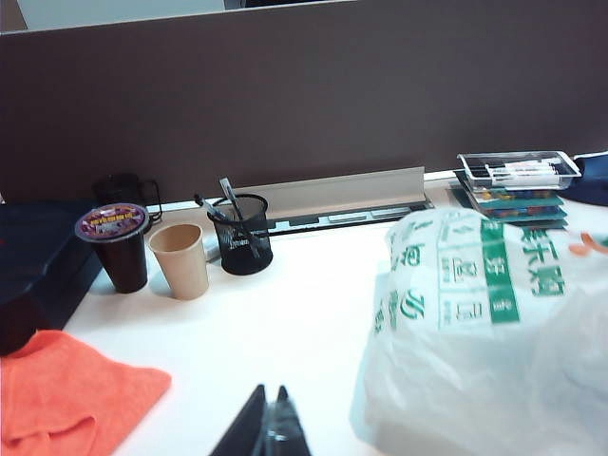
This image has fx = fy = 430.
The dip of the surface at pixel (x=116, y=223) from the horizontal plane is 9 deg.
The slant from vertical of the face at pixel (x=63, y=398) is 84 deg.
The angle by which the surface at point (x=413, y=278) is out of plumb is 74 deg.
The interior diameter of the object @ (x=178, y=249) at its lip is 0.07 m.
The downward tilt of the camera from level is 32 deg.
